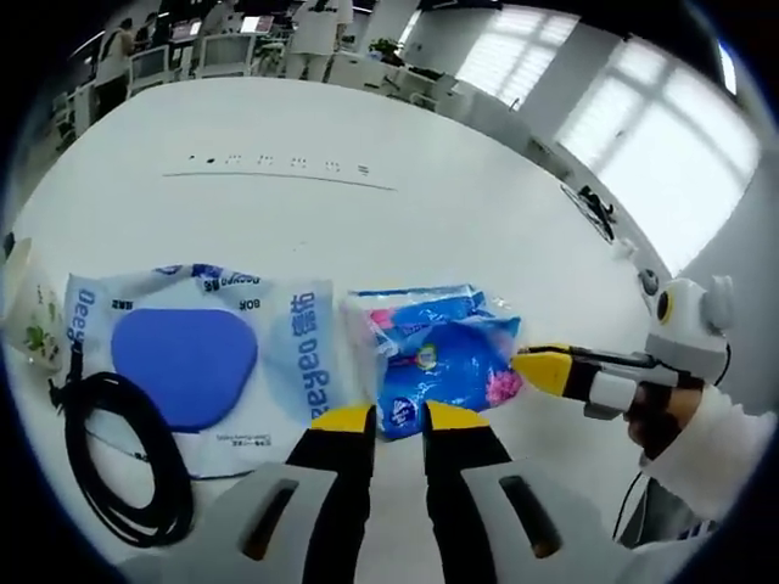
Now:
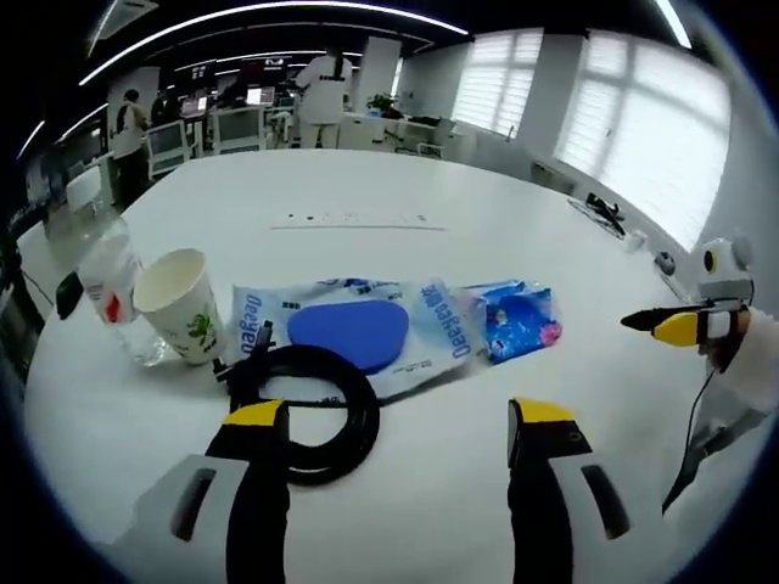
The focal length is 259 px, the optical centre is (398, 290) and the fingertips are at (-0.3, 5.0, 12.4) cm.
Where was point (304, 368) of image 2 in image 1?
[119, 405]
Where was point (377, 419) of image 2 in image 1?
[188, 502]
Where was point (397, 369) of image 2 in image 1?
[222, 436]
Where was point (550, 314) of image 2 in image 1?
[510, 357]
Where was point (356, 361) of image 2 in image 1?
[168, 414]
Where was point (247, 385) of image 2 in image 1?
[77, 414]
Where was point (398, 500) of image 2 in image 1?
out of view
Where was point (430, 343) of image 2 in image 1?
[280, 402]
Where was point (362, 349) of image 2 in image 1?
[185, 392]
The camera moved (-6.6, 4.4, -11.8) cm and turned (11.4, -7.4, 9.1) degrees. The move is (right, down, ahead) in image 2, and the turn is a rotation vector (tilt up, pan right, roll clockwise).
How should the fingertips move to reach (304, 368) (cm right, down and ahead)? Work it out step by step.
Match in image 1: (119, 405)
Lens distortion: too large to triangulate
Estimated depth ≈ 18.8 cm
Right of the camera ≈ -7.4 cm
Down from the camera ≈ 6.1 cm
From the fingertips = (right, down, depth) - fingertips = (-7.4, 6.1, 18.8) - (-0.3, 5.0, 12.4) = (-7.1, 1.1, 6.4) cm
Would closing now pinch that exact spot? no
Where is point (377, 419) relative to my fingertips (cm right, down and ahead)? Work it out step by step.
Match in image 1: (188, 502)
Lens distortion: too large to triangulate
Estimated depth ≈ 16.7 cm
Right of the camera ≈ -1.4 cm
Down from the camera ≈ 9.1 cm
From the fingertips = (right, down, depth) - fingertips = (-1.4, 9.1, 16.7) - (-0.3, 5.0, 12.4) = (-1.1, 4.1, 4.3) cm
Would closing now pinch that exact spot? no
